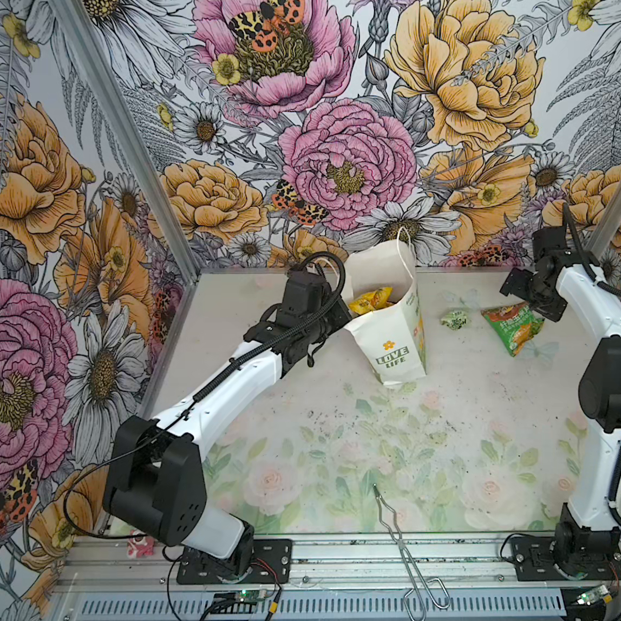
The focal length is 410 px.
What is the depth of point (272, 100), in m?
0.90
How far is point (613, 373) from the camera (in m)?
0.55
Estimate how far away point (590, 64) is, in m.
0.85
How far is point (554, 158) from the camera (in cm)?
100.5
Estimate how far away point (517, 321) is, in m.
1.05
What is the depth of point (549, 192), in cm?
108.0
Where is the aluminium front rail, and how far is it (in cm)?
(425, 579), 74.2 cm
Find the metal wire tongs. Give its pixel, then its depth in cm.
(415, 602), 71.9 cm
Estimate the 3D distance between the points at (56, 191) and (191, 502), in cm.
62.4
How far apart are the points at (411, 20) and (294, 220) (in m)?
0.55
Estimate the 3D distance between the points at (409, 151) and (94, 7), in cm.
67.2
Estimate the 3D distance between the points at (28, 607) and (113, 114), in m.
0.93
